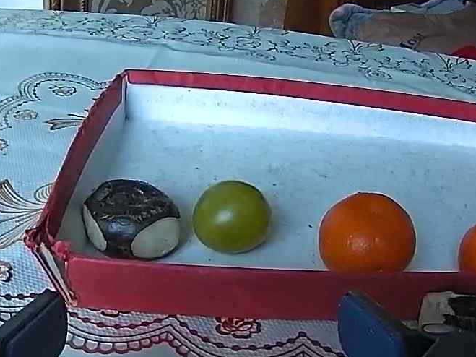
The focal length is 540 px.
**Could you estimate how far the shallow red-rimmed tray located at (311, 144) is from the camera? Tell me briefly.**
Along the camera's viewing axis, the shallow red-rimmed tray located at (311, 144) is 356mm out.

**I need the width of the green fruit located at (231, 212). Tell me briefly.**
The green fruit located at (231, 212) is approximately 35mm in width.

